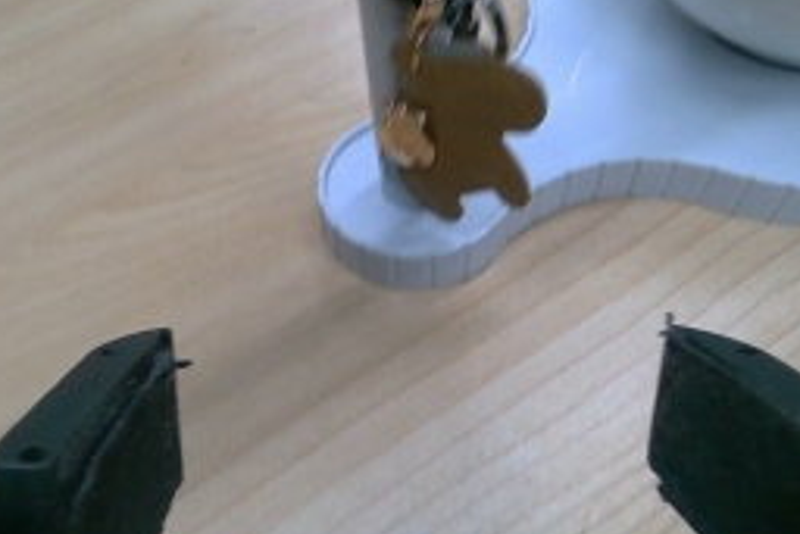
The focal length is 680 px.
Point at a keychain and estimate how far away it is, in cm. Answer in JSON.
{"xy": [467, 101], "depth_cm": 14.8}
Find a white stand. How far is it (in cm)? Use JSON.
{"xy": [682, 120], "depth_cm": 20.3}
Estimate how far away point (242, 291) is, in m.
0.203
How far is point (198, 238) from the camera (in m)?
0.216
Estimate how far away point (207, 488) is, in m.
0.174
